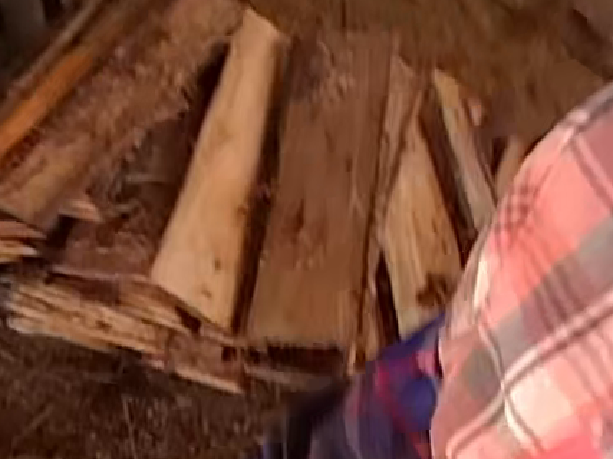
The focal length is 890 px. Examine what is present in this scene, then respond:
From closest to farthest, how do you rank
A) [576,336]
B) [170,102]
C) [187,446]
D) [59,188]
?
[576,336] → [59,188] → [170,102] → [187,446]

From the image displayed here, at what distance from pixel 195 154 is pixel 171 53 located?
0.553ft

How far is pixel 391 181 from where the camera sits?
1397 mm

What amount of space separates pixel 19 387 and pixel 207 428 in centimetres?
35.4

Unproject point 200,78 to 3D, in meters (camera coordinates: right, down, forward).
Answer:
(-0.162, -0.232, 1.349)

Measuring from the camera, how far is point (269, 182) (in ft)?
4.15

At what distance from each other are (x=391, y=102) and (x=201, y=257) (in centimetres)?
45.5

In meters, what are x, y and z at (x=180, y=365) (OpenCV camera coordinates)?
(-0.198, 0.212, 1.402)

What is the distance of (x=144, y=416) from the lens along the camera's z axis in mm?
1583

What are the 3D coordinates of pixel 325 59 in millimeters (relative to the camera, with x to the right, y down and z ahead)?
(31, -281, 1467)

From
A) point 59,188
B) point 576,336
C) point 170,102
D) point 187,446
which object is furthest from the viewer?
point 187,446

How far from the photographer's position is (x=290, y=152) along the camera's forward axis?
1.33 meters

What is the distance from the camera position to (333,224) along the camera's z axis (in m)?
1.32

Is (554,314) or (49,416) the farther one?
(49,416)

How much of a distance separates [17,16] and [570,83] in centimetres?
128.7

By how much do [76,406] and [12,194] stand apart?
52.4 centimetres

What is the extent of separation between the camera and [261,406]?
161.6cm

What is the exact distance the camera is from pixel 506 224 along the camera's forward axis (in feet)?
0.98

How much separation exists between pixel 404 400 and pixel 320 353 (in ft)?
2.18

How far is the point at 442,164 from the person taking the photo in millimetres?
1488

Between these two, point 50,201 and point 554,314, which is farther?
point 50,201

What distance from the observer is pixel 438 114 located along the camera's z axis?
1.52 meters

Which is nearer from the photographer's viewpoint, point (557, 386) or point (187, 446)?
point (557, 386)
